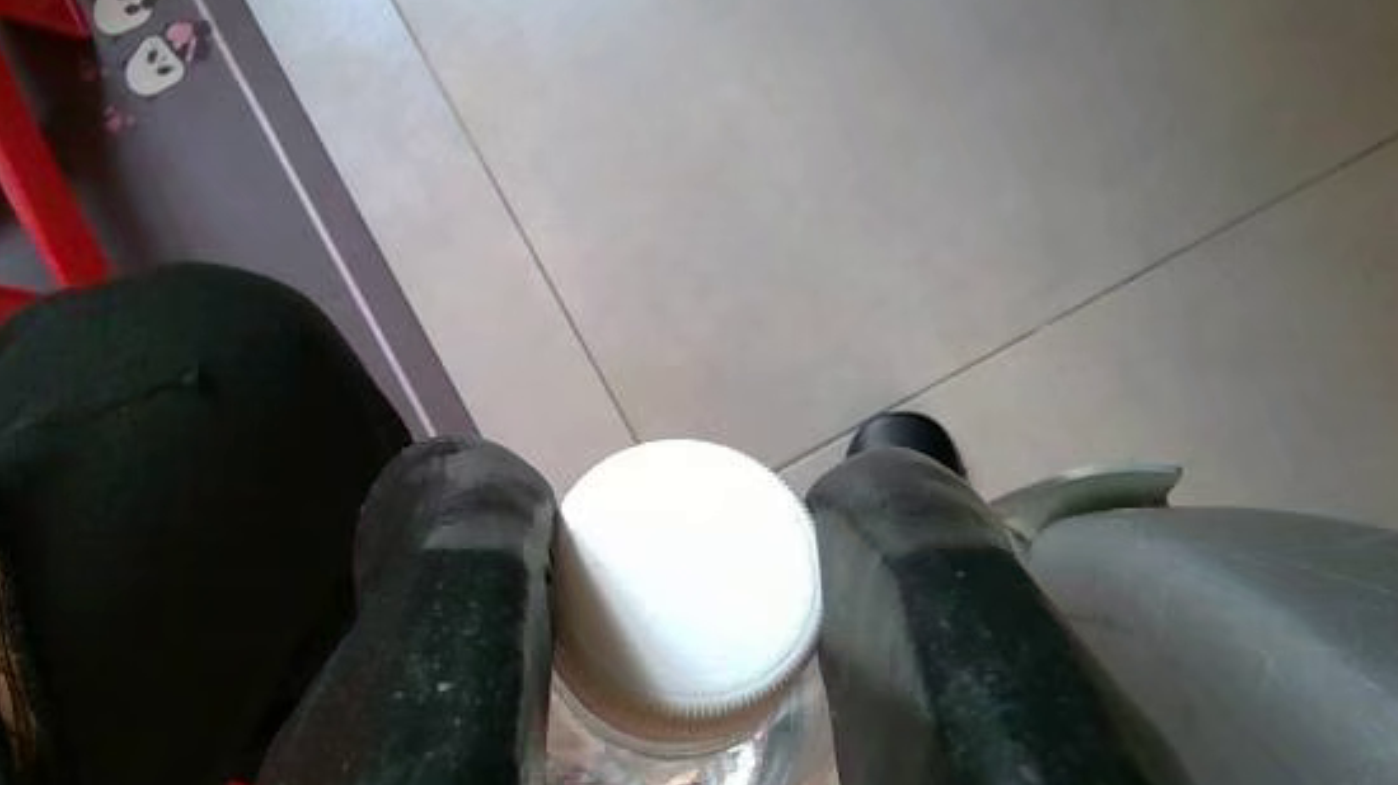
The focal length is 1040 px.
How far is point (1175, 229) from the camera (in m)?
0.572
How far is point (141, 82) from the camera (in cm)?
72.6
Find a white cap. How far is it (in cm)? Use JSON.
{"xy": [687, 593], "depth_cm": 9.2}
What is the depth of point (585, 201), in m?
0.641
